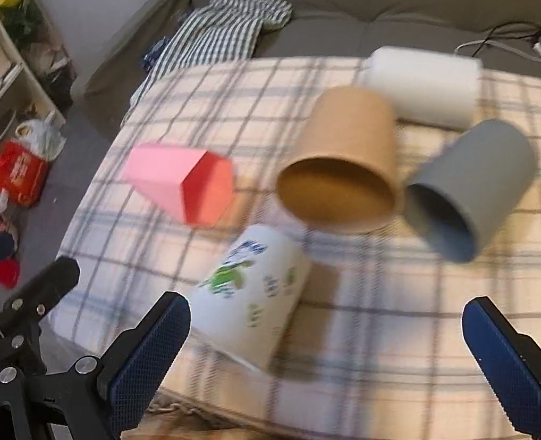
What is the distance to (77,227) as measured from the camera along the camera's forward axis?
1.093 ft

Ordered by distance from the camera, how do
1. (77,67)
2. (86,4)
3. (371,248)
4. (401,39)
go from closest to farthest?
1. (371,248)
2. (401,39)
3. (86,4)
4. (77,67)

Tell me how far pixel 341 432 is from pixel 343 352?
0.188 feet

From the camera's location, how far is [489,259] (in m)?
0.207

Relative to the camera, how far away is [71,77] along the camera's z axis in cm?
160.2

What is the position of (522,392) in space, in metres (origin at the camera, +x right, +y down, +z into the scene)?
(0.060, 0.045, 0.055)

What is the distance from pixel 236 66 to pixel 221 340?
1.183 feet

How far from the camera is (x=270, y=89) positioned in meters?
0.364

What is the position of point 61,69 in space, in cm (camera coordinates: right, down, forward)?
(-129.2, -84.1, 151.4)

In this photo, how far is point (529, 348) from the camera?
0.062 m

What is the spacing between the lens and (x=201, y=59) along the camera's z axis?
2.398 ft

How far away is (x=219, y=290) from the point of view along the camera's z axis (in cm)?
18.3

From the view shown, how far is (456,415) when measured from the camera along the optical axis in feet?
0.532

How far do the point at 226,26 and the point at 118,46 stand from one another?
0.308 meters

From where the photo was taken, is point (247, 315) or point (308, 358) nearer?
point (247, 315)

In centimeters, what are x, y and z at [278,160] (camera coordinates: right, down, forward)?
(0.7, -5.6, 30.5)

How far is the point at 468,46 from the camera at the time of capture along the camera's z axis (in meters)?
0.611

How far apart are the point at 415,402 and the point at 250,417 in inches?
4.42

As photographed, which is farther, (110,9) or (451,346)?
(110,9)

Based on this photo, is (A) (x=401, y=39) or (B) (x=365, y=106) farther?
(A) (x=401, y=39)

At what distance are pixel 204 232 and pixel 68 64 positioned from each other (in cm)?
196.0

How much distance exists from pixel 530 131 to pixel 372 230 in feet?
0.689

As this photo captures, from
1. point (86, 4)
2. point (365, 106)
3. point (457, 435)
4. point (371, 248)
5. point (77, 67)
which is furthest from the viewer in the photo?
point (77, 67)
